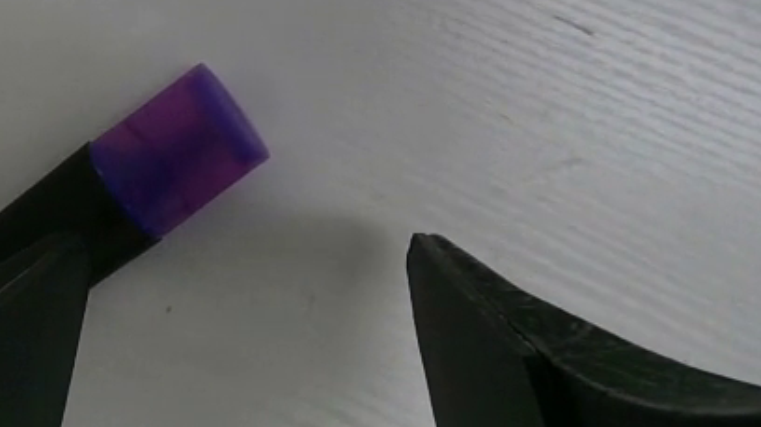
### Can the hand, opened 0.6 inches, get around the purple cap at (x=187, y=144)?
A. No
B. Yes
A

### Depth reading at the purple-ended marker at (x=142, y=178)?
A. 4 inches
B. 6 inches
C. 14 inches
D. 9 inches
B

